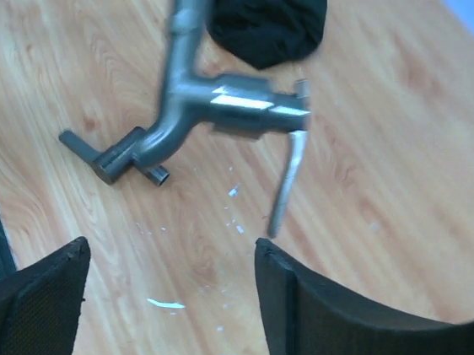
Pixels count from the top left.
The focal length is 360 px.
Vertical direction of the garment at (268, 31) from the faucet at (231, 100) in the frame: up
As seen in the photo, from the faucet at (231, 100) the gripper is off to the left.
the garment at (268, 31) is the destination; in depth from the camera, the faucet at (231, 100) goes farther
